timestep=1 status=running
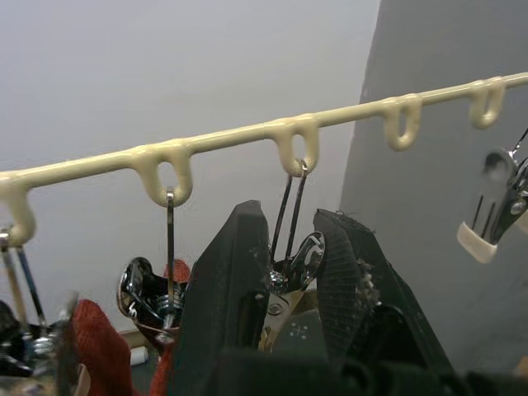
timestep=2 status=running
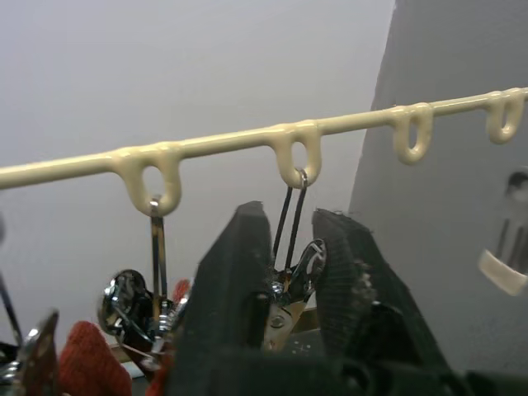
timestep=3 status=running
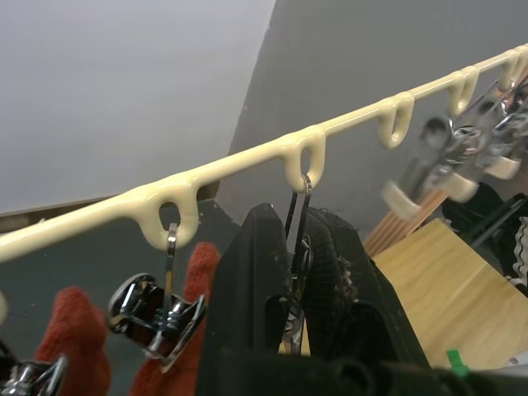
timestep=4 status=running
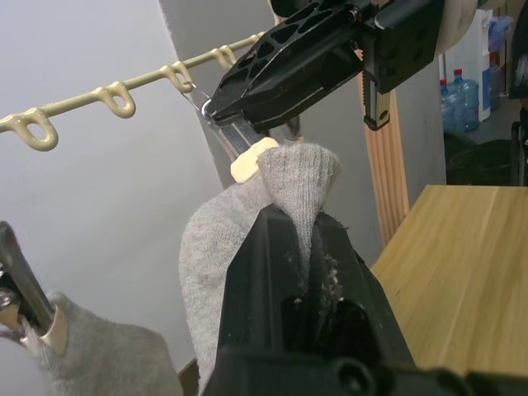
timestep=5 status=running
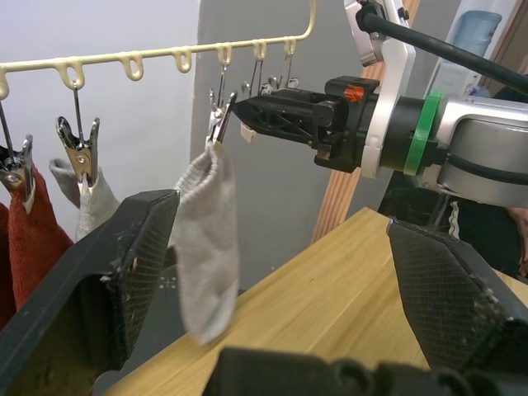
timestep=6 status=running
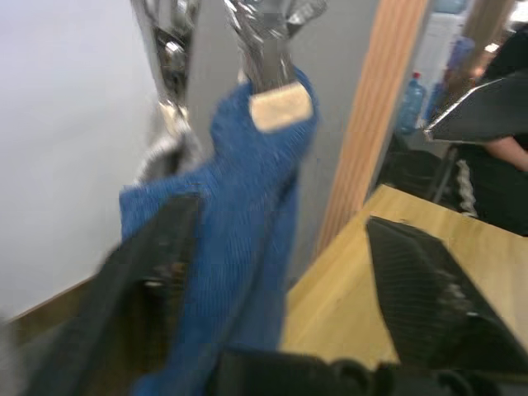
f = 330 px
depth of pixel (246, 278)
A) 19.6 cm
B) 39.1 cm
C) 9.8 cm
C

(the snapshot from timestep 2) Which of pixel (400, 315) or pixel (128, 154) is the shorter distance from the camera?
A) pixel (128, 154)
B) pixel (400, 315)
B

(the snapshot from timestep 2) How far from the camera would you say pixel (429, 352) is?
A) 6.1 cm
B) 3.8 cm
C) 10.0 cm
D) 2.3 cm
A

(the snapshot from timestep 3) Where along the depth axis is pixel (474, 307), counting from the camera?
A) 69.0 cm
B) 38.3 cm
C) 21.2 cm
B

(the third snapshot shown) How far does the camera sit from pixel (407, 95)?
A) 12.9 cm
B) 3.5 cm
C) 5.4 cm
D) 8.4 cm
A

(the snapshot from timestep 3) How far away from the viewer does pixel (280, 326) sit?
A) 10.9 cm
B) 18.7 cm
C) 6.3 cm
C

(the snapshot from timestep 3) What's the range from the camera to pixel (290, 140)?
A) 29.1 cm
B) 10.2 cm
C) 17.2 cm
B

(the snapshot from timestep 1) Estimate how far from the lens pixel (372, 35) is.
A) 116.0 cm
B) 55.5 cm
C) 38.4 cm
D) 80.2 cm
D

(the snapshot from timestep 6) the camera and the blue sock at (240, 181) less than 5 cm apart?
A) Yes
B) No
B

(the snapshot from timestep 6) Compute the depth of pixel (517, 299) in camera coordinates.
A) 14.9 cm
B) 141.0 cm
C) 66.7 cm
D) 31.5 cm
D

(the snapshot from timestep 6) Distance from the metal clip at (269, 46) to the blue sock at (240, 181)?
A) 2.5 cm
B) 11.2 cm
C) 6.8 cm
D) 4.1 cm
D

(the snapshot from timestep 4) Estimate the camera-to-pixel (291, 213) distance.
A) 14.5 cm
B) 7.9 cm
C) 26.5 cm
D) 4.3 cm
B

